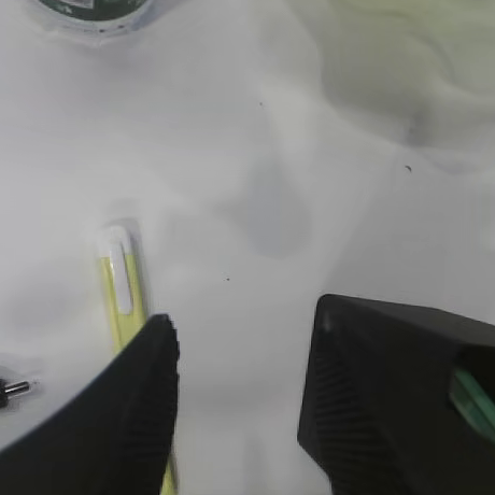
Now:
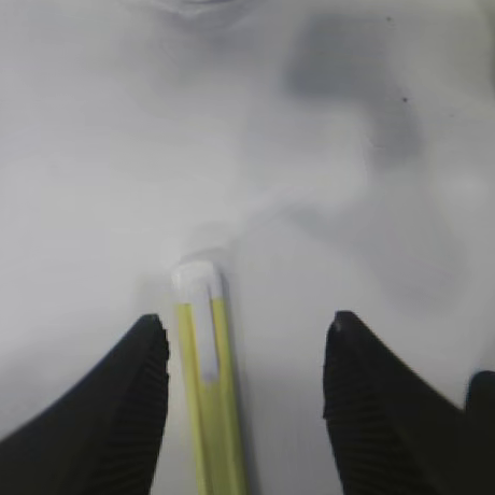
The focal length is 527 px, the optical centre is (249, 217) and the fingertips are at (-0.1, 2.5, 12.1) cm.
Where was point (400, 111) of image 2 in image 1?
[259, 113]
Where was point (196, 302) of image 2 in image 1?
[113, 256]
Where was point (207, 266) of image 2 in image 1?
[120, 230]
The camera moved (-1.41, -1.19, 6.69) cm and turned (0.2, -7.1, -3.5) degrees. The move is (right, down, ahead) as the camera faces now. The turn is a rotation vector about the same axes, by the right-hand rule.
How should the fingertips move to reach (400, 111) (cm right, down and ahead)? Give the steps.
Same point in image 1: (259, 113)
Lens distortion: small
Without the rotation = (259, 113) rotated by (-0.2, 7.1, 3.5) degrees = (331, 117)
Parallax in x = 331 - 400 = -69 px
Pixels from centre = 331 - 249 = 82 px
Depth = (focal length * move right - pixels from centre * move ahead) / parallax = (527 * (-1.41) - 82 * 6.69) / (-69) = (-743.07 - 548.58) / (-69) = -1291.65 / (-69) = 18.7 cm
Right of the camera = (x - centre x) * depth / focal length = (400 - 249) * 18.7 / 527 = 5.4 cm
Down from the camera = (y - centre y) * depth / focal length = (111 - 217) * 18.7 / 527 = -3.8 cm
From the fingertips = (right, down, depth) - fingertips = (5.4, -3.8, 18.7) - (-0.1, 2.5, 12.1) = (5.5, -6.3, 6.6) cm
If I closed now, would that point be between the fingertips? no
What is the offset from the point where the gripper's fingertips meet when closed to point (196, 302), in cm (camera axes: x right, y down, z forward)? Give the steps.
Same point in image 1: (113, 256)
Lens distortion: small
Without the rotation = (113, 256) rotated by (-0.2, 7.1, 3.5) degrees = (179, 251)
Parallax in y = 251 - 302 = -51 px
Pixels from centre = 251 - 217 = 34 px
Depth = (focal length * move down - pixels from centre * move ahead) / parallax = (527 * (-1.19) - 34 * 6.69) / (-51) = (-627.13 - 227.46) / (-51) = -854.59 / (-51) = 16.8 cm
Right of the camera = (x - centre x) * depth / focal length = (196 - 249) * 16.8 / 527 = -1.7 cm
Down from the camera = (y - centre y) * depth / focal length = (302 - 217) * 16.8 / 527 = 2.7 cm
From the fingertips = (right, down, depth) - fingertips = (-1.7, 2.7, 16.8) - (-0.1, 2.5, 12.1) = (-1.6, 0.2, 4.7) cm
If I closed now, would that point be between the fingertips? no
